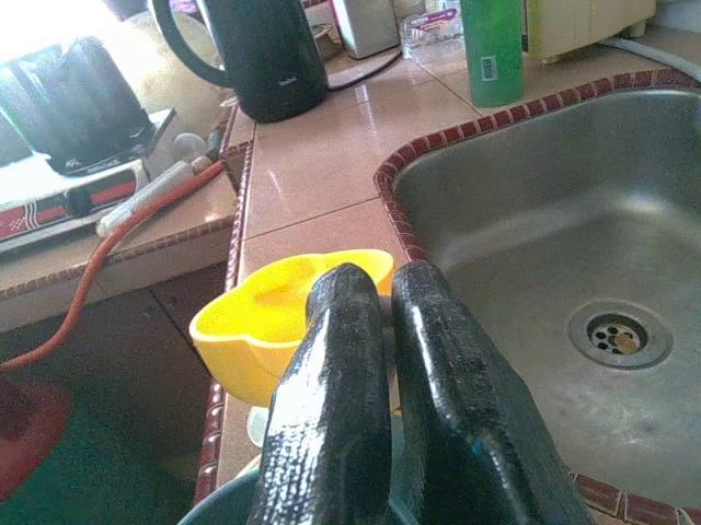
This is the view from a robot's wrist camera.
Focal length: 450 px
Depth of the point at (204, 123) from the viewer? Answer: 38.6 in
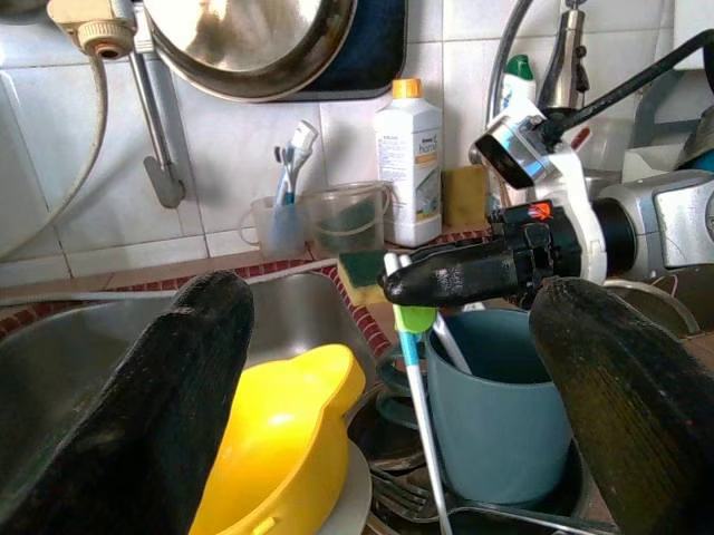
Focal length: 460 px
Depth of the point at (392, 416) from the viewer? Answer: 11.4 in
